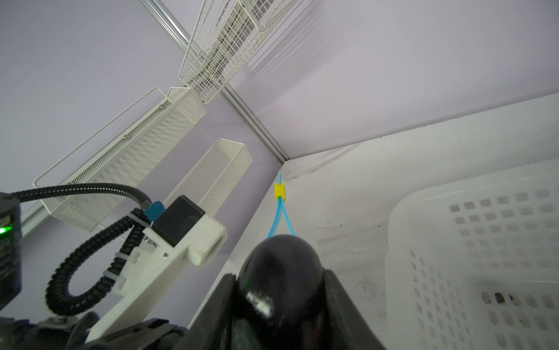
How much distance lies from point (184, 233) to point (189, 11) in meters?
0.61

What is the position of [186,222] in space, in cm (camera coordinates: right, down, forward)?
(-6.6, 3.7, 14.5)

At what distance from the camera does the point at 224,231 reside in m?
0.15

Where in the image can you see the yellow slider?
(280, 192)

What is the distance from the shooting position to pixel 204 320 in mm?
65

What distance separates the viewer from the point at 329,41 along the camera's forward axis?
40.4 cm

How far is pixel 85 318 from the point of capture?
0.395ft

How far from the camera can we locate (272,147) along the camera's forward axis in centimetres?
75.3

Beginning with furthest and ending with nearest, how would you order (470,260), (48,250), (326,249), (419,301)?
1. (48,250)
2. (326,249)
3. (470,260)
4. (419,301)

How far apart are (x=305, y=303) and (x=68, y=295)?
0.16 m

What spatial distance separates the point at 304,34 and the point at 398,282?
17.36 inches

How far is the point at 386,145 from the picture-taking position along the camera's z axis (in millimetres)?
431

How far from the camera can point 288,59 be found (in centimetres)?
48.3

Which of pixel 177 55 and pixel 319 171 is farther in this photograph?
pixel 177 55

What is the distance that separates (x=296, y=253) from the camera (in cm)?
8.2

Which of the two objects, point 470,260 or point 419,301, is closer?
point 419,301

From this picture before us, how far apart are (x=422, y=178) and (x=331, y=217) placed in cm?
17.0

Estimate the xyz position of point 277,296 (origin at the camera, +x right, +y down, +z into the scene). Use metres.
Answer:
(0.001, 0.043, 0.071)
